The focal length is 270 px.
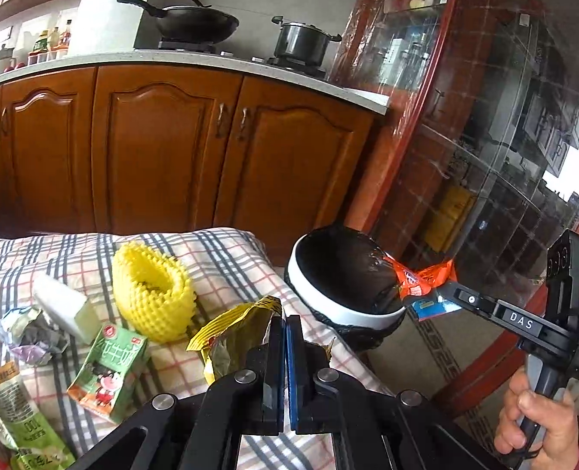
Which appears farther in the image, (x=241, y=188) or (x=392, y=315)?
(x=241, y=188)

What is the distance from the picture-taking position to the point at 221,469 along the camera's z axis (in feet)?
0.12

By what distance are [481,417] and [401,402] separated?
1128 millimetres

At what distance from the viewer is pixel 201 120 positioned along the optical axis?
694 mm

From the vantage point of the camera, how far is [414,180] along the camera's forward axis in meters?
0.77

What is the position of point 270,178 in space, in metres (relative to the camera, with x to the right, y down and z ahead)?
(-0.060, -0.184, 0.853)

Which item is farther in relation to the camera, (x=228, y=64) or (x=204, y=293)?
(x=228, y=64)

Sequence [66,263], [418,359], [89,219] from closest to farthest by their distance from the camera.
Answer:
[66,263], [89,219], [418,359]

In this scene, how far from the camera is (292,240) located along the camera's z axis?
39.95 inches

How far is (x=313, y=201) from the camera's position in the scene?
941 mm

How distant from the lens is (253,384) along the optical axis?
0.07 m

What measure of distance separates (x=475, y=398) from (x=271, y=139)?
2.837ft

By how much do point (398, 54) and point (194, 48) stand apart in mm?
754

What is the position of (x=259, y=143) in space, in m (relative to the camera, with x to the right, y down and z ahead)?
(-0.089, -0.278, 0.779)

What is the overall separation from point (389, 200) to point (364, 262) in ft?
1.42

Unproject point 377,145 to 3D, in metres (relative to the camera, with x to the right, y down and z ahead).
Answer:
(0.316, -0.324, 0.888)

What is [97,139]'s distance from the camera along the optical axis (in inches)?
24.64

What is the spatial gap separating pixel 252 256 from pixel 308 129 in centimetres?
55.7

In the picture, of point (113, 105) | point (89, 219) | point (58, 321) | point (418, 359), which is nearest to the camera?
point (58, 321)

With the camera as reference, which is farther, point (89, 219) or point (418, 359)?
point (418, 359)

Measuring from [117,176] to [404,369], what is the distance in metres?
1.23

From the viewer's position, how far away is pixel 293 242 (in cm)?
102.2

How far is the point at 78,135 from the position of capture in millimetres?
594
